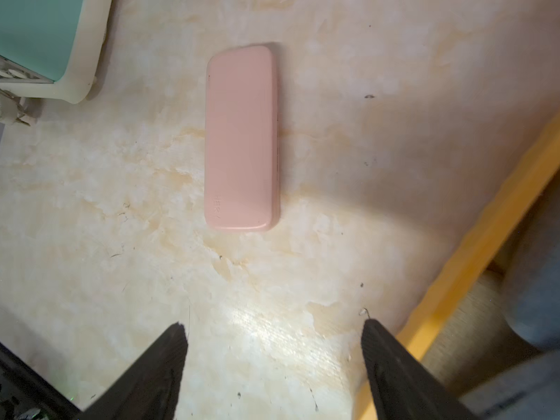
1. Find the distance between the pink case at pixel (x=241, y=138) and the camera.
Around 0.215m.
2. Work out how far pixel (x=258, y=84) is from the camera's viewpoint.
Around 0.214m.
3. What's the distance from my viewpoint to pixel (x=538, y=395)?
Around 0.111m.
